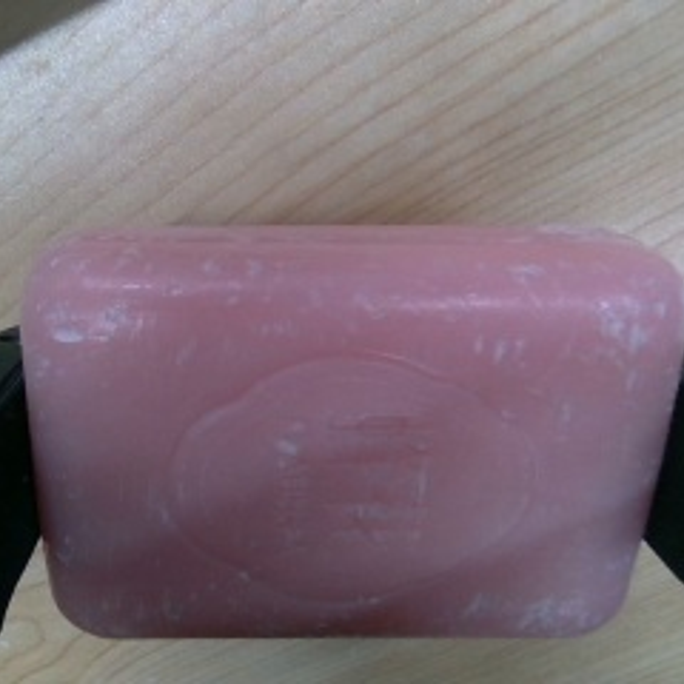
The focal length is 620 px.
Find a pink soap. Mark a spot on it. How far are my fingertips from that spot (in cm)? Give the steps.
Where the fingertips would meet: at (318, 377), depth ≈ 11.2 cm
Pink soap: at (351, 408), depth ≈ 6.8 cm
Forward = object depth − fingertip depth = 6.8 − 11.2 = -4.4 cm
Right of the fingertips ≈ -0.1 cm
Down from the fingertips ≈ 0.1 cm
Distance = √(forward² + right² + down²) = √((-4.4)² + (-0.1)² + 0.1²) = 4.4 cm
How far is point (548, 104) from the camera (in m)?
0.10
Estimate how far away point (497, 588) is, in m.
0.08
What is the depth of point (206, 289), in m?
0.07
